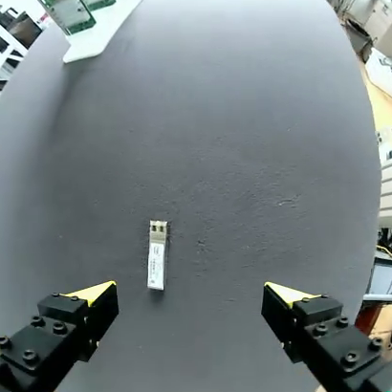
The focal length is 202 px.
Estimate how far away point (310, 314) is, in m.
0.061
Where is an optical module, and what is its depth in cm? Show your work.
Location: (158, 255)
Opposite edges: (155, 290), (159, 219)
Size in the image = √((159 - 155)² + (290 - 219)²) = 71 px
Actual size ≈ 5.8 cm
Distance = focal length · actual size / size in the image = 202 · 5.8 / 71 = 16.5 cm
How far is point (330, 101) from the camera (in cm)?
15.9
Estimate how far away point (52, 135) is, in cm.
19.2
